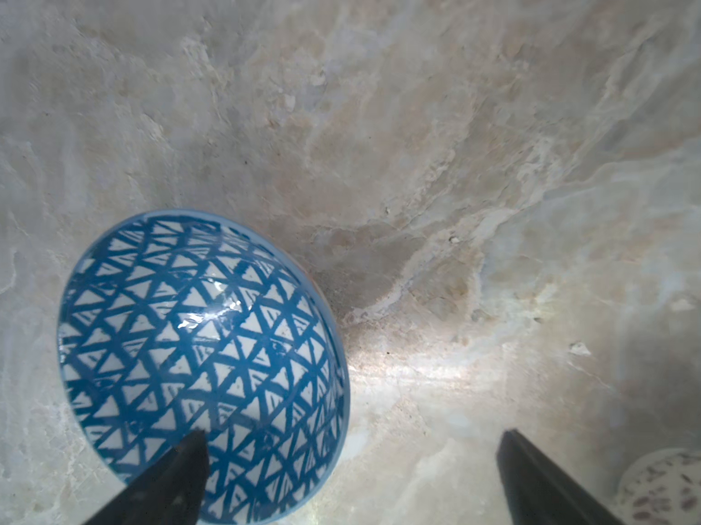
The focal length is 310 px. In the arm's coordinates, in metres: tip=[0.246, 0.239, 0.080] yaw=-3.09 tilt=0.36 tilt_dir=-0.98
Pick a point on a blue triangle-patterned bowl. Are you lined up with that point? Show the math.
Blue triangle-patterned bowl: pixel (194, 360)
Spot straight below the gripper: (374, 356)
Error right in the image ~ -0.090 m
Error up in the image ~ -0.001 m
Image right, in the arm's axes = (cos(yaw), sin(yaw)) = (cos(-3.09), sin(-3.09)) = (-0.999, -0.052)
Image up, in the arm's axes = (-sin(yaw), cos(yaw)) = (0.052, -0.999)
Move = error right * image right + error up * image up = -0.090 * (-0.999, -0.052) + (-0.001) * (0.052, -0.999) = (0.090, 0.006) m
Target = tip + move = (0.246, 0.239) + (0.090, 0.006) = (0.336, 0.245) m
Length of the move = sqrt(0.090**2 + 0.006**2) = 0.090 m
Lined up (within 0.02 m)? 0.090 >= 0.02, so no
